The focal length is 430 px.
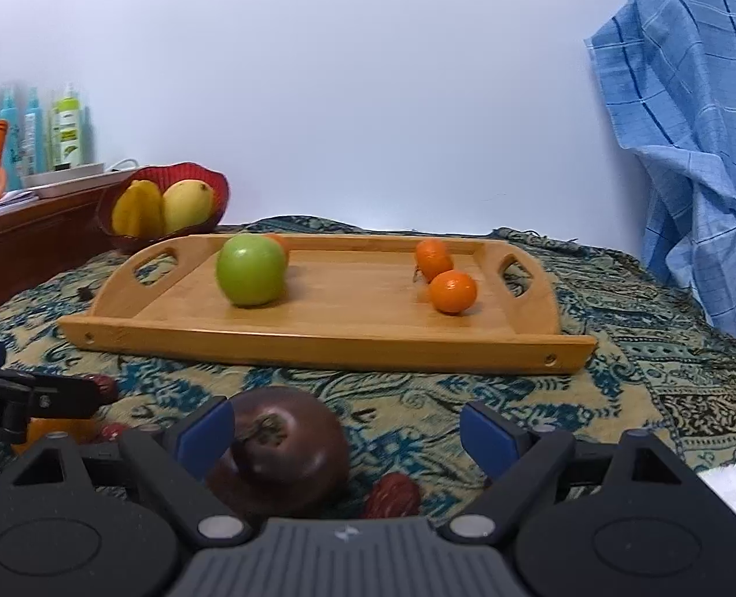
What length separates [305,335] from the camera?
0.262 metres

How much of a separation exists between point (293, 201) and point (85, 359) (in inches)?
23.33

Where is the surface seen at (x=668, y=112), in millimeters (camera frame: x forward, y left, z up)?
(576, -536, 328)

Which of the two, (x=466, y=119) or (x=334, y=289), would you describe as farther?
(x=466, y=119)

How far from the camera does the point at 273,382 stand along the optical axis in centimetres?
25.7

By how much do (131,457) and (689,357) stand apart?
0.385 m

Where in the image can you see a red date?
(393, 495)

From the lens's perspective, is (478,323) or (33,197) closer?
(478,323)

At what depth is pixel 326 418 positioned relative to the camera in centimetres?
18.0

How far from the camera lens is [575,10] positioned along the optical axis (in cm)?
60.7

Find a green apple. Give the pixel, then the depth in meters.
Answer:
(251, 270), 0.328 meters

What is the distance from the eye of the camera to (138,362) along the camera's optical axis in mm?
273

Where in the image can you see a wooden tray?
(354, 330)

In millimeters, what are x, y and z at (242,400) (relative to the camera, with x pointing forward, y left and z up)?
(182, 55, -45)

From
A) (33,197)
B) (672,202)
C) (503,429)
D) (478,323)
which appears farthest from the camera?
(672,202)

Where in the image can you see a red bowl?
(215,186)

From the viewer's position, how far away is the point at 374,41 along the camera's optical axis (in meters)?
0.688

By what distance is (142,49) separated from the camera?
0.731 meters

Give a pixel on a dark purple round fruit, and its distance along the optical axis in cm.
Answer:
(284, 449), 16.3 cm

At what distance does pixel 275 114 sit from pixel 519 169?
0.470 metres

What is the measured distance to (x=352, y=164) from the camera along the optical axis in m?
0.774

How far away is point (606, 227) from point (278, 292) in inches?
26.90
